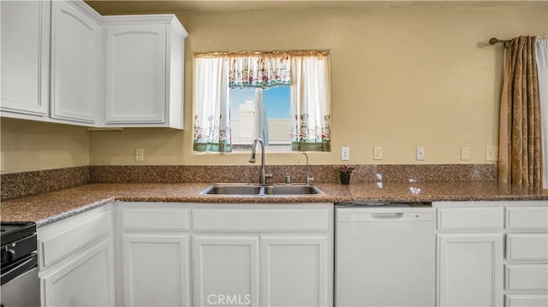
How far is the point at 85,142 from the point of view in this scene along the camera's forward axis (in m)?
2.39

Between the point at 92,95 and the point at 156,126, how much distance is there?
0.46 metres

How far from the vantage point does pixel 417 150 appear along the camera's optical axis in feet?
7.79

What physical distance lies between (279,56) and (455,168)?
67.8 inches

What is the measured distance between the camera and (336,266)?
68.0 inches

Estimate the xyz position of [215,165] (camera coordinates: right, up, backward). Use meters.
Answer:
(-0.49, -0.10, -2.40)

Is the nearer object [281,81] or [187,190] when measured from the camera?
[187,190]

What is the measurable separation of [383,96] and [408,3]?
0.77m

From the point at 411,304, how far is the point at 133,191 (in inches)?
74.3

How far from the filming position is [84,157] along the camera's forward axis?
238cm

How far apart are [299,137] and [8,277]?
1.89m

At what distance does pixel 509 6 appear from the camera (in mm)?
2352

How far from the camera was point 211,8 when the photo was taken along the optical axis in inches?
93.5

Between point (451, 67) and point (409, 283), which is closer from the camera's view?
point (409, 283)

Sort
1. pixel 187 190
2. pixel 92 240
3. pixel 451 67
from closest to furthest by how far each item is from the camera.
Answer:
pixel 92 240 < pixel 187 190 < pixel 451 67

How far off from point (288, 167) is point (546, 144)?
6.63 feet

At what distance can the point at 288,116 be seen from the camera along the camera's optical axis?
2.49 metres

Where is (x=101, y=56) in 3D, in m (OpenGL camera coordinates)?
(-1.25, 0.70, -2.07)

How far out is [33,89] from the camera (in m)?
1.51

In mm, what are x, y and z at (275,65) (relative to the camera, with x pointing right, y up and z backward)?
(11, 740, -2408)

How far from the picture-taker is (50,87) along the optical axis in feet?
5.29

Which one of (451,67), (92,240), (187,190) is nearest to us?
(92,240)
